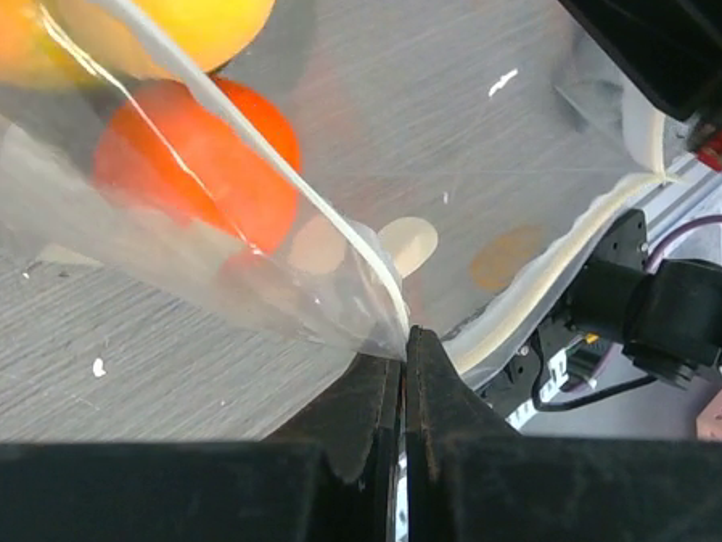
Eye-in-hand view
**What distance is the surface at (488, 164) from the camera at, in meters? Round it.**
0.44 m

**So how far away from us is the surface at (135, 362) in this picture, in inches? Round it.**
13 in

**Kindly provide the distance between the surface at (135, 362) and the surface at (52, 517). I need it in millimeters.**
313 mm

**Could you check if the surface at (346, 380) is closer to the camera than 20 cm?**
yes

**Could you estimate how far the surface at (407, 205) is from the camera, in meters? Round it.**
0.41 m

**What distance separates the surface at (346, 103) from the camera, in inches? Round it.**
14 in

